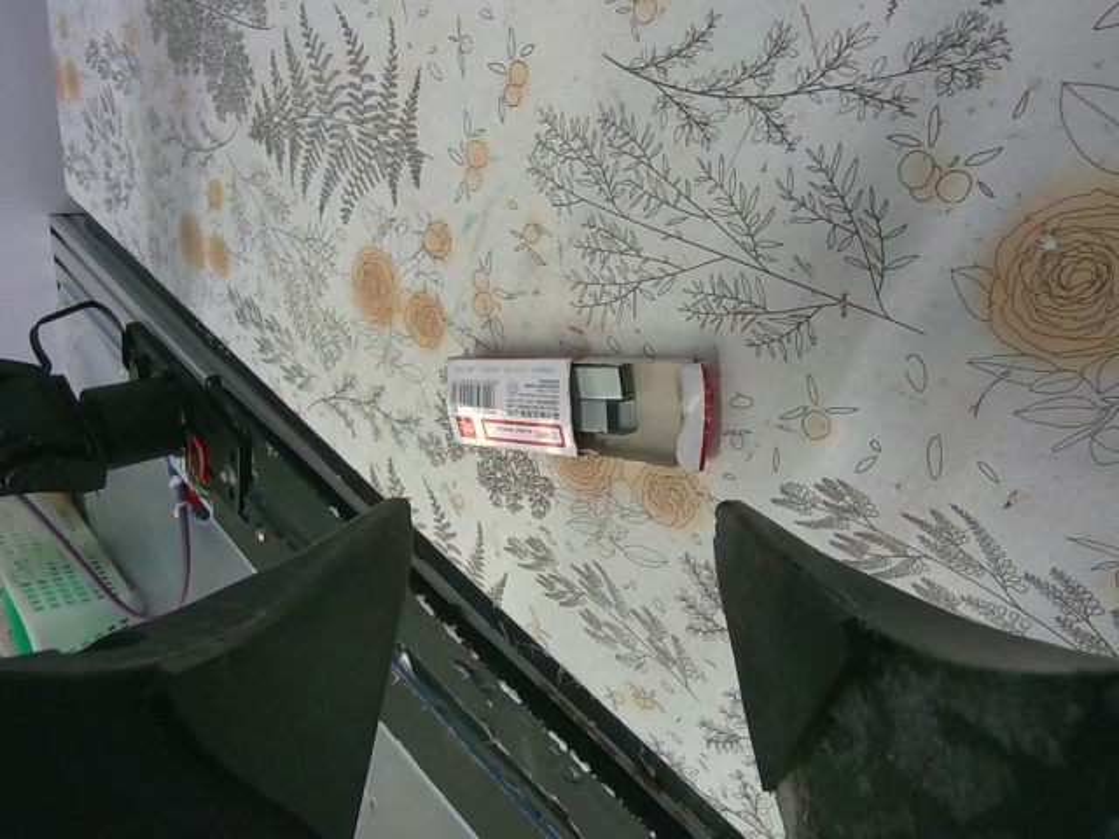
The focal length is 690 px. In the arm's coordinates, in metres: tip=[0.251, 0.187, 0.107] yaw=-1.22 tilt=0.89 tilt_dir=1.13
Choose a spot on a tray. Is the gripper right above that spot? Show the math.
Tray: pixel (661, 416)
Going straight down, the gripper lands at: (769, 416)
Gap right in the image: about -0.041 m
Gap up in the image: about -0.007 m
Image right, in the arm's axes = (cos(yaw), sin(yaw)) = (cos(-1.22), sin(-1.22)) = (0.344, -0.939)
Image up, in the arm's axes = (-sin(yaw), cos(yaw)) = (0.939, 0.344)
Move = gap right * image right + gap up * image up = -0.041 * (0.344, -0.939) + (-0.007) * (0.939, 0.344) = (-0.021, 0.036) m
New position = tip + move = (0.251, 0.187) + (-0.021, 0.036) = (0.230, 0.223) m
Distance to move = sqrt((-0.021)^2 + 0.036^2) = 0.042 m
Lined up (within 0.02 m)? 0.042 >= 0.02, so no
